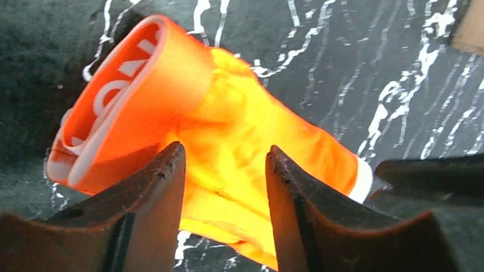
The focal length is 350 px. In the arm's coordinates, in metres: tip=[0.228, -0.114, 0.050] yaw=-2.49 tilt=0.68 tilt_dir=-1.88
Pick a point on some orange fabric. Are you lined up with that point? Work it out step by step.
Orange fabric: pixel (189, 99)
Spot straight below the gripper: (210, 136)
Offset right in the picture ≈ -0.011 m
Offset up in the picture ≈ 0.025 m
Picture right, in the arm's axes = (cos(yaw), sin(yaw)) = (cos(-2.49), sin(-2.49)) = (-0.795, -0.606)
Picture up, in the arm's axes = (-sin(yaw), cos(yaw)) = (0.606, -0.795)
Move = offset right · picture right + offset up · picture up = -0.011 · (-0.795, -0.606) + 0.025 · (0.606, -0.795) = (0.024, -0.013) m
New position = tip + move = (0.228, -0.114) + (0.024, -0.013) = (0.252, -0.127) m
Distance to move = √(0.024² + (-0.013)²) = 0.027 m
Lined up (within 0.02 m)? 0.027 ≥ 0.02, so no
